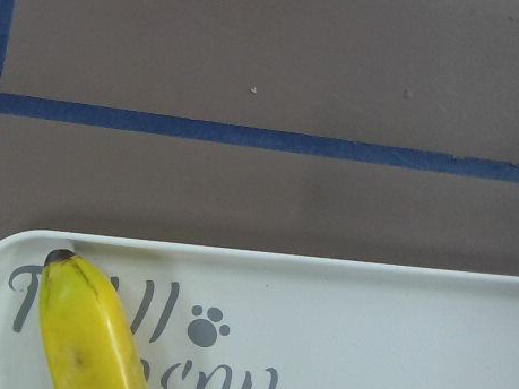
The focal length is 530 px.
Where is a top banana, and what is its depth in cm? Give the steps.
Position in the image: (93, 360)
Edge pixels: (43, 339), (124, 318)
Size in pixels = sqrt((124 - 43)^2 + (339 - 318)^2) = 84 px
Physical size: about 3.3 cm
Depth = focal length * physical size / size in pixels = 530 * 3.3 / 84 = 20.8 cm
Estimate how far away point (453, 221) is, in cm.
26.5
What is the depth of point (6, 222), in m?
0.247
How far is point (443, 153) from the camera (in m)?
0.268
